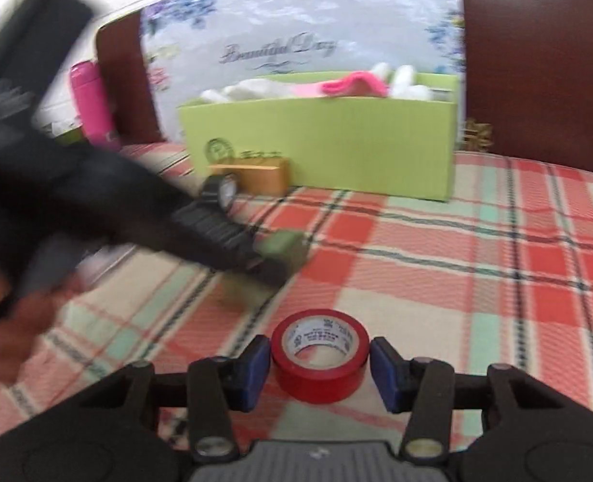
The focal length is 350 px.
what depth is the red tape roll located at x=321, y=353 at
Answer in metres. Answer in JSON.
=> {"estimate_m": 0.148}
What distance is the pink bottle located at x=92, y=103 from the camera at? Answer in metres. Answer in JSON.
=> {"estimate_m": 0.551}
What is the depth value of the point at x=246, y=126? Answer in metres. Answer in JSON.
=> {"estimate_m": 0.328}
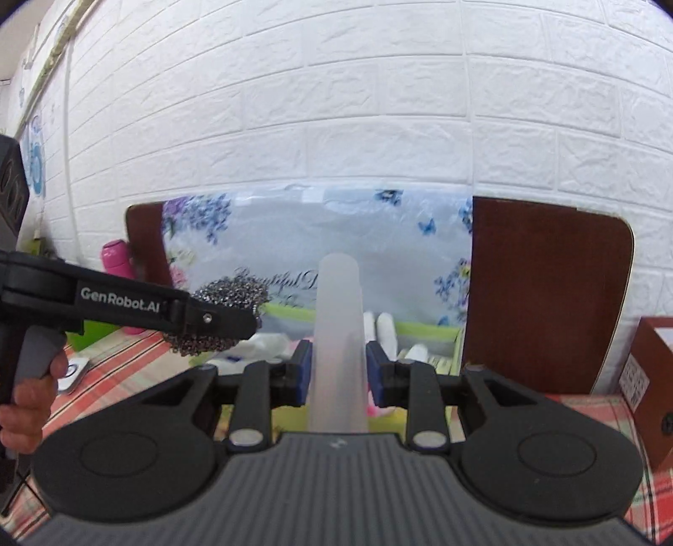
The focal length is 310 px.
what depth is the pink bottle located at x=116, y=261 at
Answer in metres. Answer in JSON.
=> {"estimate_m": 0.500}
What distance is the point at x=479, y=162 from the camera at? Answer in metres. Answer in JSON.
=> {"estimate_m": 0.304}
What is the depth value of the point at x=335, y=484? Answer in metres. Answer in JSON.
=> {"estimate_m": 0.044}
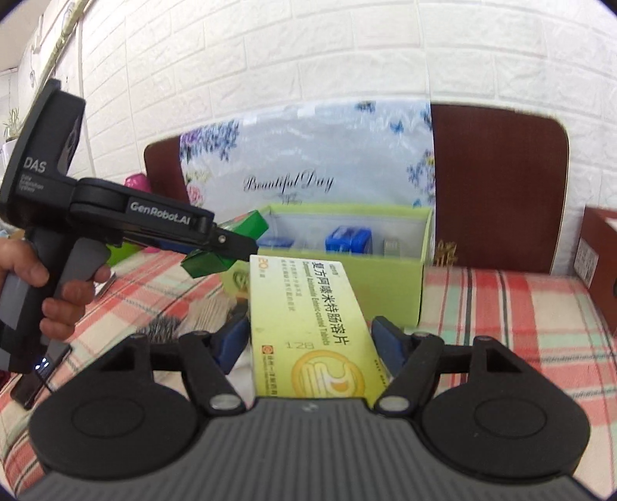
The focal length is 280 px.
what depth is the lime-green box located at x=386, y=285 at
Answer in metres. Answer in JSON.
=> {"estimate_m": 0.286}
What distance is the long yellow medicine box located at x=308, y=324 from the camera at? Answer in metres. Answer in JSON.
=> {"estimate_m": 0.125}
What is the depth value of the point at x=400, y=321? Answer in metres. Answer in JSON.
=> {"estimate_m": 0.302}
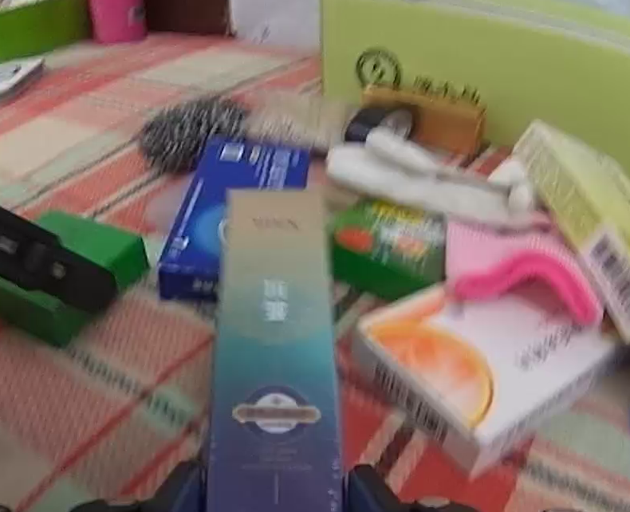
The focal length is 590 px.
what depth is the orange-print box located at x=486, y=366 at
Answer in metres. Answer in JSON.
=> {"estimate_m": 0.193}
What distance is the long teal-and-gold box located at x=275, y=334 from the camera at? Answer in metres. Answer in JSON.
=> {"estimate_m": 0.158}
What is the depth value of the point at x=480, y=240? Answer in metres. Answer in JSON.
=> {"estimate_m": 0.247}
